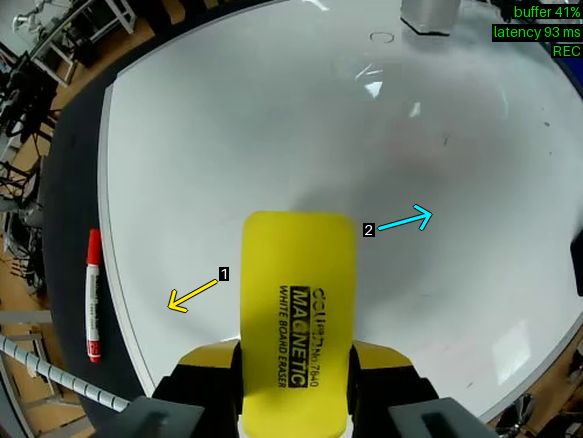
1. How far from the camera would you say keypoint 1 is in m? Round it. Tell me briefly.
About 0.18 m.
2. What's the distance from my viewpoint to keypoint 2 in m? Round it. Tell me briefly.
0.17 m from the camera.
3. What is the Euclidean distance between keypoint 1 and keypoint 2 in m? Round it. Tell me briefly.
0.22 m
